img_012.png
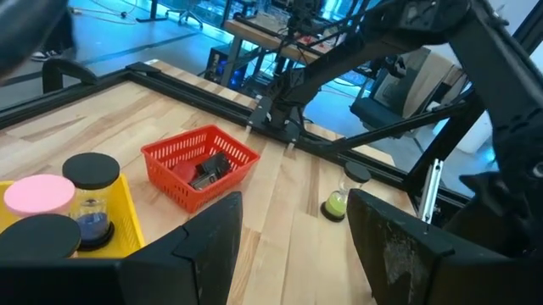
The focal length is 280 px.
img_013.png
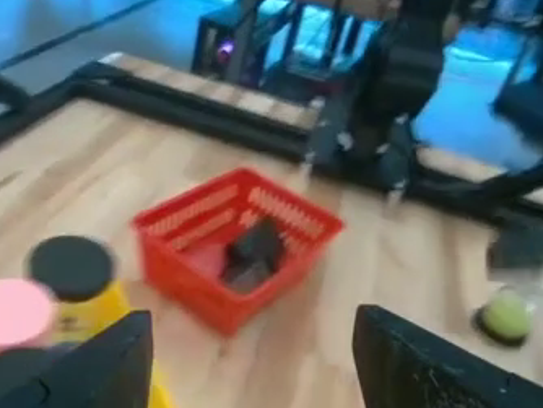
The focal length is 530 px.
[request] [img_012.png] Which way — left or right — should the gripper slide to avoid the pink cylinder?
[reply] right
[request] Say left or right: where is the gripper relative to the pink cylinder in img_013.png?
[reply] right
